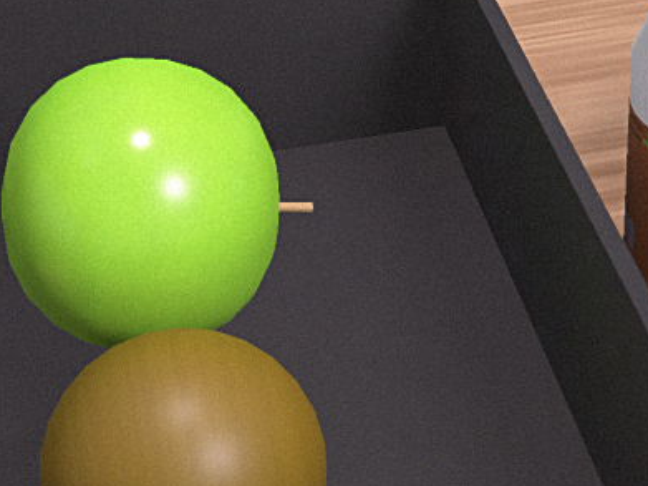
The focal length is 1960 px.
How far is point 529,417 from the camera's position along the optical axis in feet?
1.704

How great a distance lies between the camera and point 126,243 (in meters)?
0.453

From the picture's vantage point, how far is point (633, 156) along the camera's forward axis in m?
0.501

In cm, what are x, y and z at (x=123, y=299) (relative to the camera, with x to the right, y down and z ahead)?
(-4.7, 1.3, 46.0)

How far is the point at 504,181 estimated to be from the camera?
0.557 m

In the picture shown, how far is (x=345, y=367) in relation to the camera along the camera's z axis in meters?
0.540

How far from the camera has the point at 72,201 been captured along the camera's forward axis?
1.491ft

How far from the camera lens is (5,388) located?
1.777ft

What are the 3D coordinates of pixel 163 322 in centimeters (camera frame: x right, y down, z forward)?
(-3.8, 1.9, 46.7)

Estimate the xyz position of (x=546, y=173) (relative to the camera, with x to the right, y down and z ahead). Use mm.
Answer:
(57, -18, 505)

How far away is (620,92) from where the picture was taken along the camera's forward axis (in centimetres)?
65.0

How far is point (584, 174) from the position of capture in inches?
18.99
